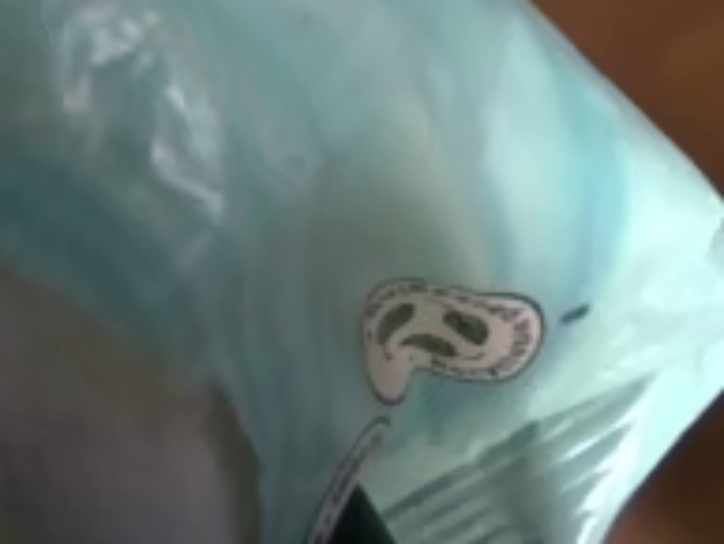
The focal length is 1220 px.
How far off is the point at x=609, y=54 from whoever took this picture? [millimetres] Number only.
518
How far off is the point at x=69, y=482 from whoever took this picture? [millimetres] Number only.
71
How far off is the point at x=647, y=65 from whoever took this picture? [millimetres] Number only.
529
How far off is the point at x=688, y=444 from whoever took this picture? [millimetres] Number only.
518
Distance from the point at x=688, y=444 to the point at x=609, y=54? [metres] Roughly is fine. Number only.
0.16
